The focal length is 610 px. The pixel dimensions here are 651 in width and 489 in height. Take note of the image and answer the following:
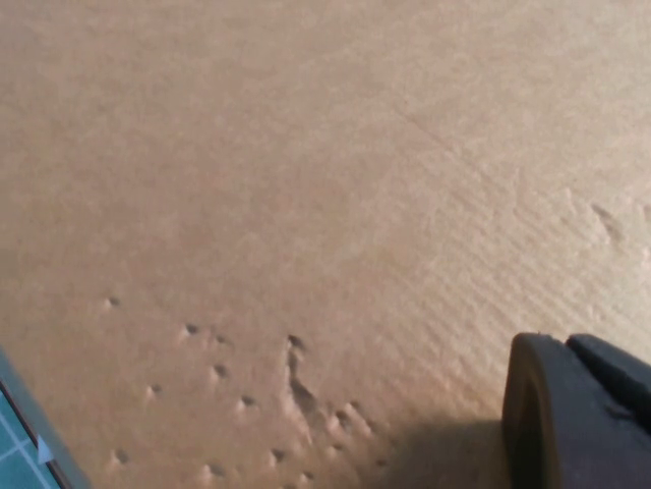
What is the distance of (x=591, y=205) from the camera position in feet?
0.526

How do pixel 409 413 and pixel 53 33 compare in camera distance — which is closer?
pixel 409 413

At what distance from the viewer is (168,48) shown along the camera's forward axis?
17.9 centimetres

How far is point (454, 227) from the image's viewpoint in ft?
0.494

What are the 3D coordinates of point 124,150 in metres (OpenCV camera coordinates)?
(-0.048, -0.025, 0.154)

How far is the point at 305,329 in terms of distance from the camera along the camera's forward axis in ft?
0.425

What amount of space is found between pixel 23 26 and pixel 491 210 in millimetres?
141

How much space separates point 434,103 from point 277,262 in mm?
74

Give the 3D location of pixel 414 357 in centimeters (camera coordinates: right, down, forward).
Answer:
(2.0, 2.2, 12.9)

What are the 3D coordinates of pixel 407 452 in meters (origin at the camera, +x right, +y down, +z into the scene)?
(0.017, 0.038, 0.117)

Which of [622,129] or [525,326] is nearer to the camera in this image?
[525,326]

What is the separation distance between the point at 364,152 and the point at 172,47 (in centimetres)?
6.6

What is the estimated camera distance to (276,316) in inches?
5.14

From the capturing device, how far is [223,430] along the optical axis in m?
0.116

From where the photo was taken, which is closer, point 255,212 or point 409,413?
point 409,413

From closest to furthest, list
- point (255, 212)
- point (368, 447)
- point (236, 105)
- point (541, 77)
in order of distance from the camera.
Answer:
point (368, 447) < point (255, 212) < point (236, 105) < point (541, 77)

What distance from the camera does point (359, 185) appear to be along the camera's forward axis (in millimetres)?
156

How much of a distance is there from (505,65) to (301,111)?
6.9 centimetres

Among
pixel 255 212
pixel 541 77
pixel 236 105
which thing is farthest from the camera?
pixel 541 77

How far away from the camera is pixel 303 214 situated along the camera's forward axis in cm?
14.8

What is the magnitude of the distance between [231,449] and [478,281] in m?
0.067

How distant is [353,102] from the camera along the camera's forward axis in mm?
175

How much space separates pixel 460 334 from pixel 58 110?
4.51 inches
